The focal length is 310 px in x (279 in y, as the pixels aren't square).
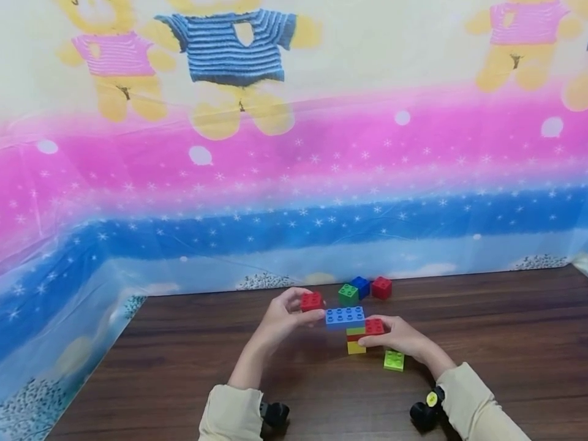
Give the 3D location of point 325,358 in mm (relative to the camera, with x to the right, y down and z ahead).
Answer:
(57, 271, 536)

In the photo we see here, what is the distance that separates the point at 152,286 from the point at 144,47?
0.52m

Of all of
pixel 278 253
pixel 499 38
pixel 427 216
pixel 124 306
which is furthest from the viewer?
pixel 124 306

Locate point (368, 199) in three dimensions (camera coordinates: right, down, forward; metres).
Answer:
(0.151, -0.047, 0.601)

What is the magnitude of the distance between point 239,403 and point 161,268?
412mm

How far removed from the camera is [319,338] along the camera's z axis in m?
0.57

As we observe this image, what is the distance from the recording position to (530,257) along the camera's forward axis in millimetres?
636

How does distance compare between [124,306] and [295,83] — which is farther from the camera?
[124,306]

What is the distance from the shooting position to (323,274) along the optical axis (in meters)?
0.69

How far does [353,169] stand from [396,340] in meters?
0.34

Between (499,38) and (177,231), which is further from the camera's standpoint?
(177,231)

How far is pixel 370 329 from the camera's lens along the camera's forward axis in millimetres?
511

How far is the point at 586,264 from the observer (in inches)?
24.42

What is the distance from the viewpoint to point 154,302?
739mm

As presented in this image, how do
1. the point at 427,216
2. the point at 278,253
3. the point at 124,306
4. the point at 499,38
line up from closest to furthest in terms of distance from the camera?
the point at 499,38
the point at 427,216
the point at 278,253
the point at 124,306

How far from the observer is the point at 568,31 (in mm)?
439

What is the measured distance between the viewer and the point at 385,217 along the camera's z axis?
614 mm

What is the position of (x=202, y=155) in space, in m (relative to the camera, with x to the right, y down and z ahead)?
(-0.159, -0.127, 0.563)

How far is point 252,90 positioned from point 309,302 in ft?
1.27

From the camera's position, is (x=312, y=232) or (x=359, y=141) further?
(x=312, y=232)

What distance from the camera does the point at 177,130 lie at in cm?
54.3

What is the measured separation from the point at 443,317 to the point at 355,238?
0.803 ft

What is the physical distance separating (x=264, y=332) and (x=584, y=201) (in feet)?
2.29
